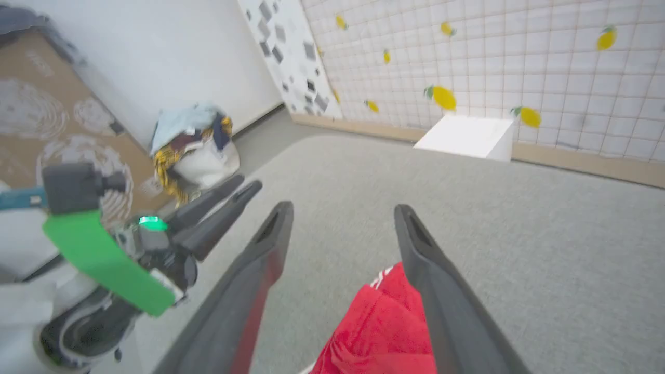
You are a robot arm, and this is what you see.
**distance camera the crumpled red garment at <376, 327>
[A] 20.4cm
[B] 9.3cm**
[A]

**What's the distance from my viewpoint to the surface at <560, 59>?
[A] 112.7cm
[B] 58.3cm**
[B]

**what depth is the surface at <457, 107> at
[A] 159.6cm
[B] 84.2cm**
[B]

**distance from camera to the surface at <327, 282>?
[A] 74.9cm
[B] 27.7cm
[C] 16.9cm
[D] 45.6cm**
[B]

**Can you tell how much farther the camera is from the surface at <341, 213> than from the surface at <400, 326>?
[A] 15.8cm
[B] 30.0cm**
[A]

